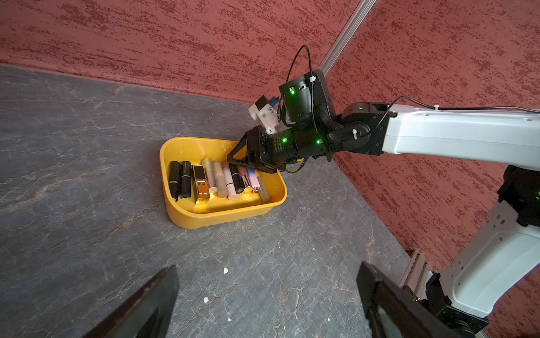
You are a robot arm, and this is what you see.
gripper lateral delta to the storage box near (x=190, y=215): Left: 11 cm
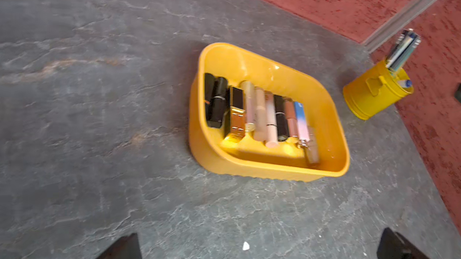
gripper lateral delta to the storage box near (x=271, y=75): Right: 2 cm
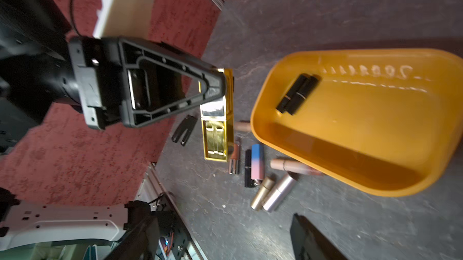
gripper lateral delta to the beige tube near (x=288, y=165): Right: 12 cm
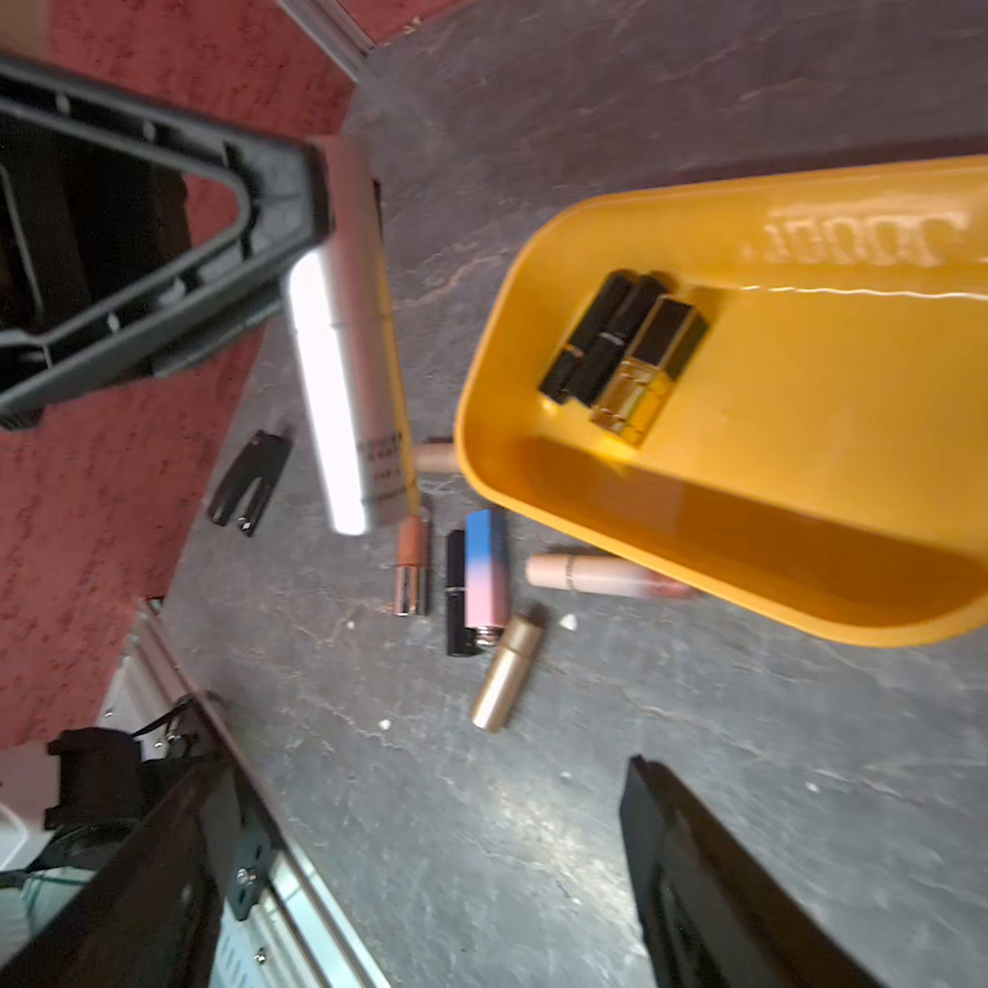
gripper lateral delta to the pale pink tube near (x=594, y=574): Right: 9 cm
